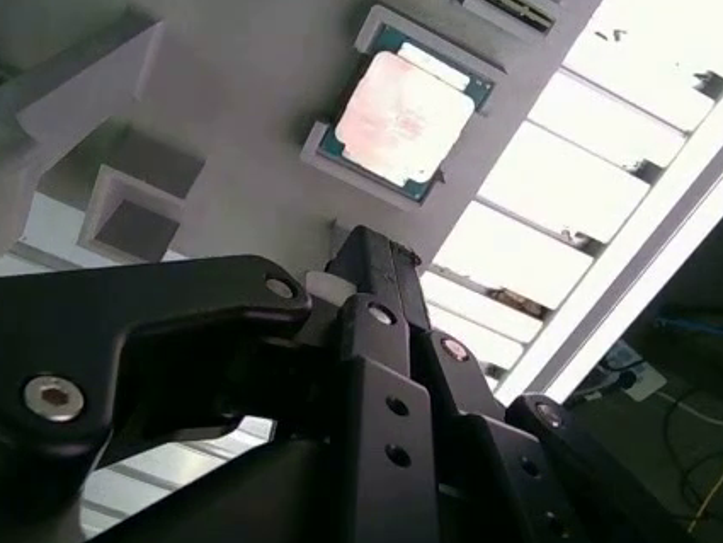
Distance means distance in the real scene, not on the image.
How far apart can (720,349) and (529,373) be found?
111.9 cm

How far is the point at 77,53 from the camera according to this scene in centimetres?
20.0

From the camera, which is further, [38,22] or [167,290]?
[38,22]

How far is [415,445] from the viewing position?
0.284 feet

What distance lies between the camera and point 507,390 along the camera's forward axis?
0.349 m

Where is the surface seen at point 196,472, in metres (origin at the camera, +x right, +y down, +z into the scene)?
(-0.095, 0.116, 0.380)

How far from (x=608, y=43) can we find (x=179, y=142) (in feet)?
0.571

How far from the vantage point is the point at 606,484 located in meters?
0.104

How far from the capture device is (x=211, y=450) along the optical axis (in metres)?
0.371

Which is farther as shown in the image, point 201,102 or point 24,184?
point 201,102

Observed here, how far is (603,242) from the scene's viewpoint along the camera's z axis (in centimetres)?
30.9

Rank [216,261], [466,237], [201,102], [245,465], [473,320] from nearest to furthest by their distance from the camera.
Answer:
[245,465] → [216,261] → [201,102] → [466,237] → [473,320]

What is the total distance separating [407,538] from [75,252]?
281 millimetres

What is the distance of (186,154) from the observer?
28.1 centimetres

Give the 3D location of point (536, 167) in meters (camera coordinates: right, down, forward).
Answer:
(0.074, -0.044, 0.290)

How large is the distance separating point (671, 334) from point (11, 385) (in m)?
1.357

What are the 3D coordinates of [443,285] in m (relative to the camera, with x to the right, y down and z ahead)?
(0.038, 0.007, 0.319)

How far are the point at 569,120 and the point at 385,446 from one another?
0.754 feet

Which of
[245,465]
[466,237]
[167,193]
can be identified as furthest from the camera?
[466,237]

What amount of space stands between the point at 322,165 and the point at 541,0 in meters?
0.098

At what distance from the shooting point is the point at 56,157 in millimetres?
174

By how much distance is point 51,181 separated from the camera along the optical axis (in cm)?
28.9
